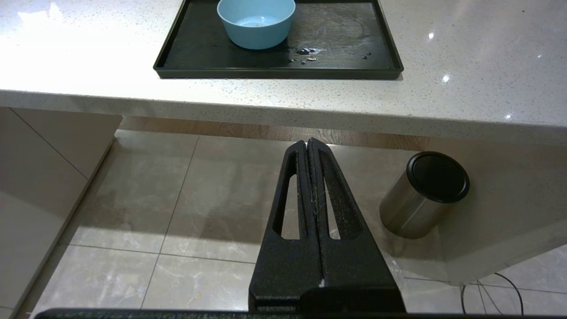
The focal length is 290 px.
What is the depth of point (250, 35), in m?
0.429
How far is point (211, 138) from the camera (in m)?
1.462
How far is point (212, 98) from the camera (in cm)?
40.6
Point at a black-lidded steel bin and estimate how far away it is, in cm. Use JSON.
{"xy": [423, 195], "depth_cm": 92.6}
